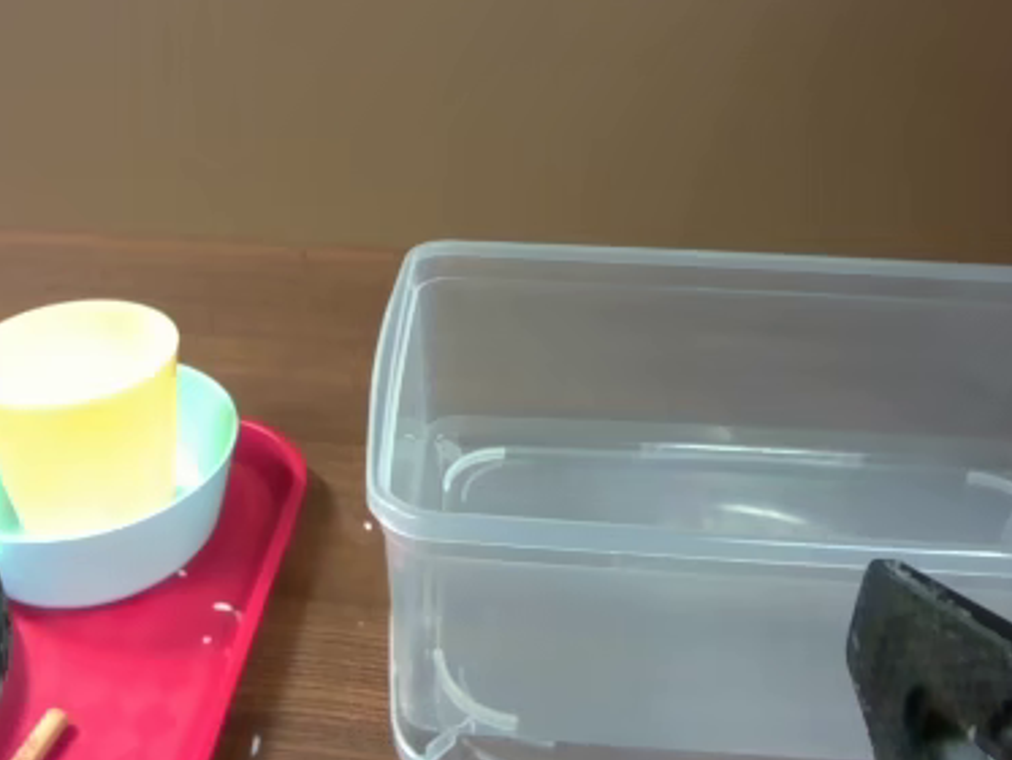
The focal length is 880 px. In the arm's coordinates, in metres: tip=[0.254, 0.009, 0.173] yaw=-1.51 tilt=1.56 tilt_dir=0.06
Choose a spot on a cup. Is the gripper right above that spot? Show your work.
Cup: at (66, 373)
Going straight down, the gripper lands: below the picture
Gap right in the picture ≈ -0.126 m
Gap up in the picture ≈ 0.192 m
Picture right, in the arm's axes = (cos(yaw), sin(yaw)) = (cos(-1.51), sin(-1.51)) = (0.061, -0.998)
Picture up, in the arm's axes = (-sin(yaw), cos(yaw)) = (0.998, 0.061)
Move = gap right × picture right + gap up × picture up = -0.126 × (0.061, -0.998) + 0.192 × (0.998, 0.061) = (0.184, 0.137) m
New position = tip + move = (0.254, 0.009) + (0.184, 0.137) = (0.438, 0.146) m
Length of the move = √(0.184² + 0.137²) = 0.229 m
Lined up (within 0.02 m)? 0.229 ≥ 0.02, so no
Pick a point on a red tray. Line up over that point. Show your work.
Red tray: at (131, 663)
Going straight down, the gripper lands: below the picture
Gap right in the picture ≈ -0.097 m
Gap up in the picture ≈ 0.143 m
Picture right, in the arm's axes = (cos(yaw), sin(yaw)) = (cos(-1.51), sin(-1.51)) = (0.061, -0.998)
Picture up, in the arm's axes = (-sin(yaw), cos(yaw)) = (0.998, 0.061)
Move = gap right × picture right + gap up × picture up = -0.097 × (0.061, -0.998) + 0.143 × (0.998, 0.061) = (0.137, 0.106) m
New position = tip + move = (0.254, 0.009) + (0.137, 0.106) = (0.391, 0.115) m
Length of the move = √(0.137² + 0.106²) = 0.173 m
Lined up to begin with (within 0.02 m)? 0.173 ≥ 0.02, so no
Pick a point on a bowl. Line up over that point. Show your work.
Bowl: at (66, 568)
Going straight down, the gripper lands: below the picture
Gap right in the picture ≈ -0.121 m
Gap up in the picture ≈ 0.157 m
Picture right, in the arm's axes = (cos(yaw), sin(yaw)) = (cos(-1.51), sin(-1.51)) = (0.061, -0.998)
Picture up, in the arm's axes = (-sin(yaw), cos(yaw)) = (0.998, 0.061)
Move = gap right × picture right + gap up × picture up = -0.121 × (0.061, -0.998) + 0.157 × (0.998, 0.061) = (0.149, 0.130) m
New position = tip + move = (0.254, 0.009) + (0.149, 0.130) = (0.403, 0.139) m
Length of the move = √(0.149² + 0.130²) = 0.198 m
Lined up to begin with (within 0.02 m)? 0.198 ≥ 0.02, so no
